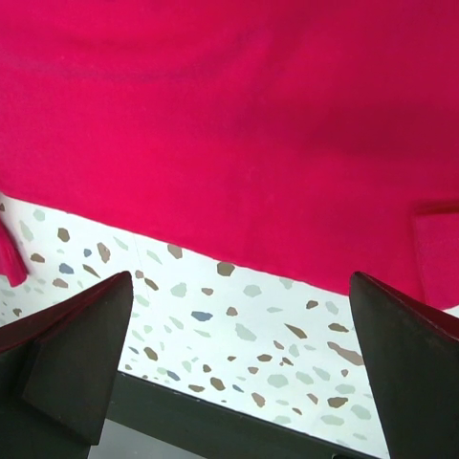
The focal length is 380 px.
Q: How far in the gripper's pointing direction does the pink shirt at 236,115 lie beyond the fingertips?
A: Approximately 9.3 cm.
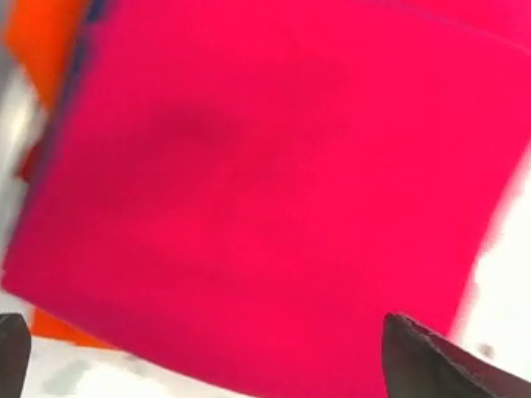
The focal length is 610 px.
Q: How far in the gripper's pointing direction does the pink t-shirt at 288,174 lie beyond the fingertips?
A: Approximately 12.4 cm.
